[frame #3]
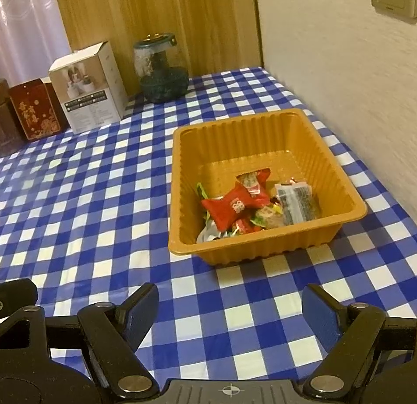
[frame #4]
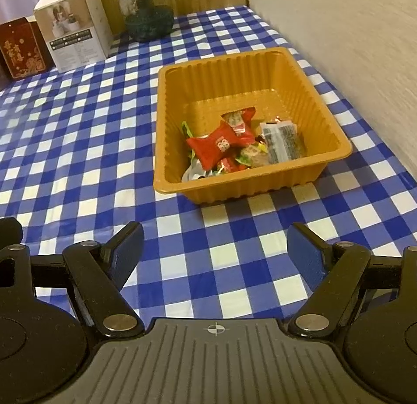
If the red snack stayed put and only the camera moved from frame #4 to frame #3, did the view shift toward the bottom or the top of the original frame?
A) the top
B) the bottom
A
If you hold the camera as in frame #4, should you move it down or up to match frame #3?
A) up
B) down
A
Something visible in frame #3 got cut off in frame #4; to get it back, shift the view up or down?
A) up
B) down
A
